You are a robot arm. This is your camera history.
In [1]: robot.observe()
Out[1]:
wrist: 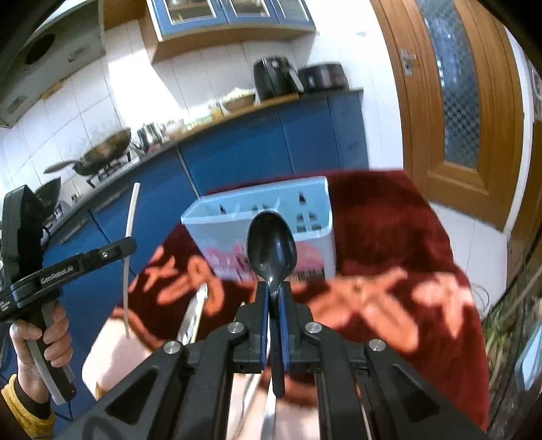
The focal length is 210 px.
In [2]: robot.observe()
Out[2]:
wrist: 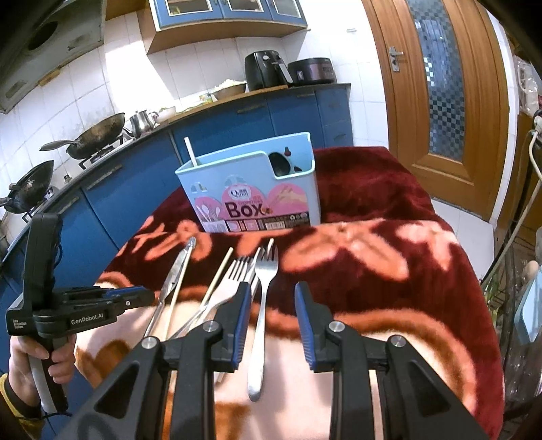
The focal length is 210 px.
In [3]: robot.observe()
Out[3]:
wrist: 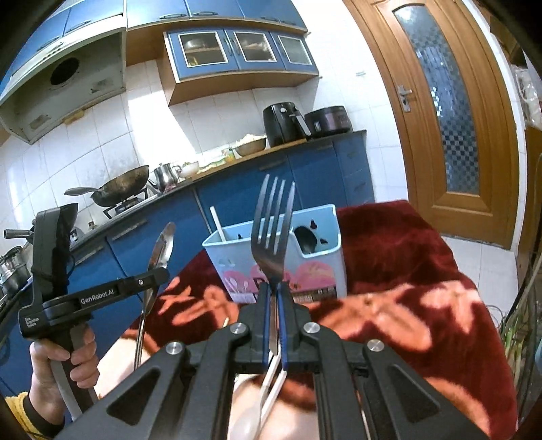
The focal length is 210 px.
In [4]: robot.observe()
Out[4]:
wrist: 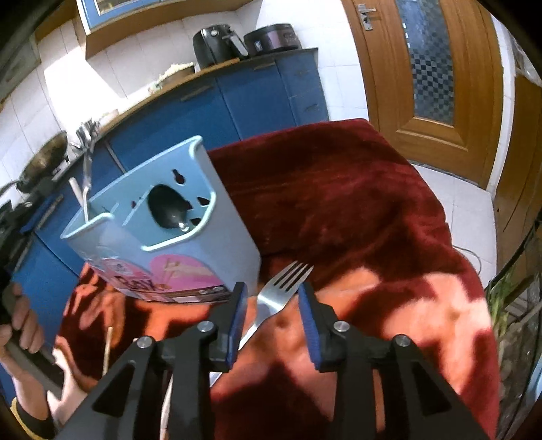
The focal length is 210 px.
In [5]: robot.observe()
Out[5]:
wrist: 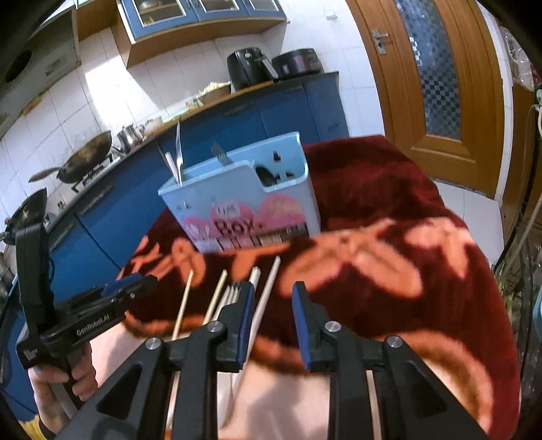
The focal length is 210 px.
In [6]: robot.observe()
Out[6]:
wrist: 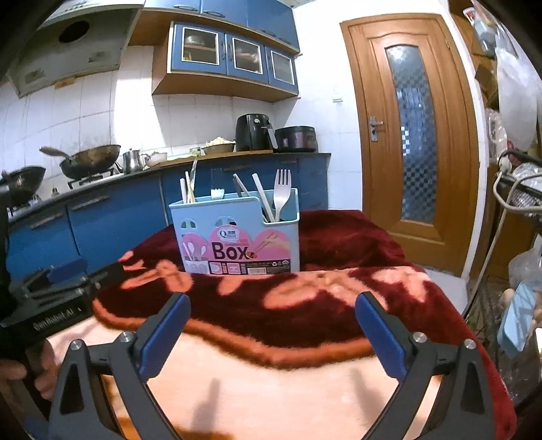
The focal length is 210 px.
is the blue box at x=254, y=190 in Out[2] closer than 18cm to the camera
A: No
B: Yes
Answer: A
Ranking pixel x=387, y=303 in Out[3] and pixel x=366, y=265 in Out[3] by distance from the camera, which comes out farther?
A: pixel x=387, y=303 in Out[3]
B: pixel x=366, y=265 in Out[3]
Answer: B
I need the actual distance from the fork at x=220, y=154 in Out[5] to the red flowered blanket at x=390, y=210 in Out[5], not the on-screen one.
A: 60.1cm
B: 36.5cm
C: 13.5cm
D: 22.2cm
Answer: D
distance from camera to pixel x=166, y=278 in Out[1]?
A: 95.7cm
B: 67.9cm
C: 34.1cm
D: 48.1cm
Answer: C
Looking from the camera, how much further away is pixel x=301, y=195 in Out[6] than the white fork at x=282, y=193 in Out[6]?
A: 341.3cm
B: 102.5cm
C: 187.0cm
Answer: B
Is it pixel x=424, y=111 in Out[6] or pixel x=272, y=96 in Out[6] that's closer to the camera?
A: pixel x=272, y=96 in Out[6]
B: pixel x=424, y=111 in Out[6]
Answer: B
